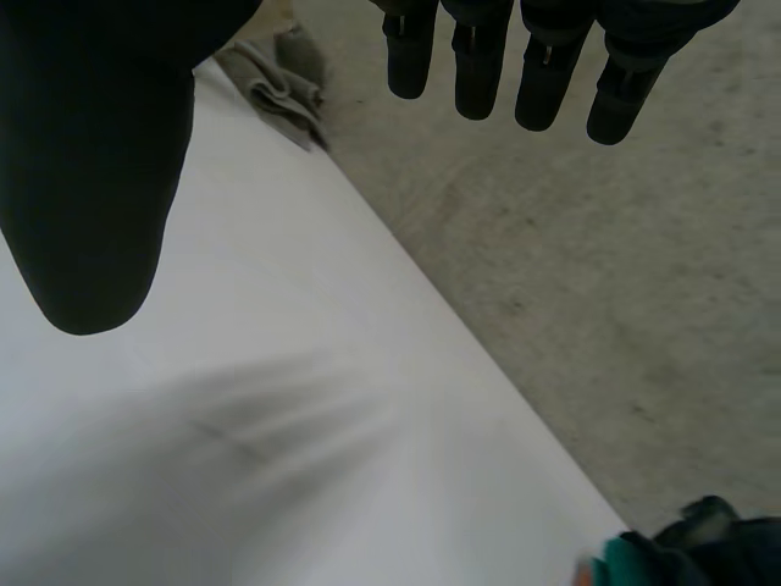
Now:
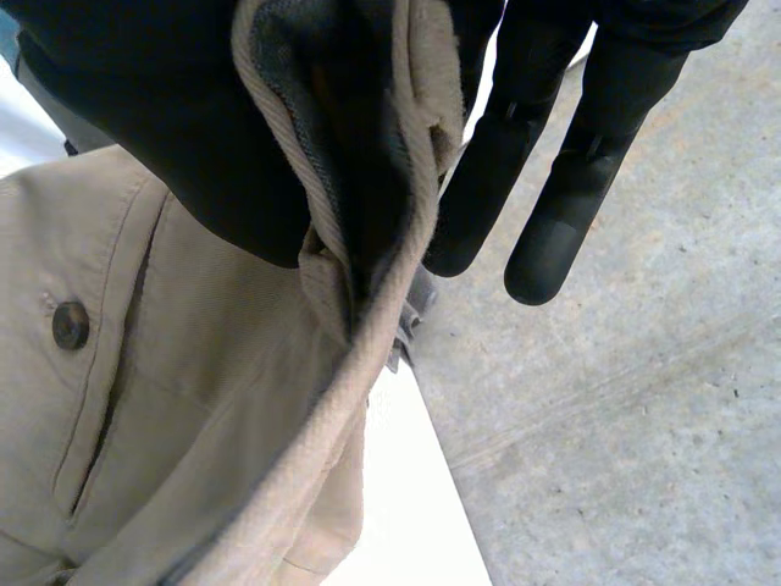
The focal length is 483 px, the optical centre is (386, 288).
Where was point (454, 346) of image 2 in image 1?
[365, 112]
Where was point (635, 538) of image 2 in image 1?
[587, 222]
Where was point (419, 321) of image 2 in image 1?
[321, 99]
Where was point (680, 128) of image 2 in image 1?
out of view
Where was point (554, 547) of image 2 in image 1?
[513, 263]
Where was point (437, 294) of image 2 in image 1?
[333, 66]
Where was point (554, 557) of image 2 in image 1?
[515, 272]
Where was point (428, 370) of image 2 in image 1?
[345, 147]
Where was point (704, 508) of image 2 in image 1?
[644, 169]
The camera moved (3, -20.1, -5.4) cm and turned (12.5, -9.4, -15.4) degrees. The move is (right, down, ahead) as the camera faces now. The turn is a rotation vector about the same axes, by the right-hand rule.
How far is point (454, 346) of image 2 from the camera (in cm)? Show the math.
Match in image 1: (365, 112)
Lens distortion: small
Corrected for the turn = (365, 112) rotated by (-12.5, 9.4, 15.4) degrees = (475, 233)
Shift in y = 233 − 346 = -113 px
Pixels from centre = 233 − 288 = -55 px
Depth = (focal length × move down − pixels from centre × move ahead) / shift = (483 × (-20.1) − (-55) × (-5.4)) / (-113) = (-9708.3 − 297) / (-113) = -10005.3 / (-113) = 88.5 cm
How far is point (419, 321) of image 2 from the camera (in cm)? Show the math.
Match in image 1: (321, 99)
Lens distortion: small
Corrected for the turn = (321, 99) rotated by (-12.5, 9.4, 15.4) degrees = (437, 212)
Shift in y = 212 − 321 = -109 px
Pixels from centre = 212 − 288 = -76 px
Depth = (focal length × move down − pixels from centre × move ahead) / shift = (483 × (-20.1) − (-76) × (-5.4)) / (-109) = (-9708.3 − 410.4) / (-109) = -10118.7 / (-109) = 92.8 cm
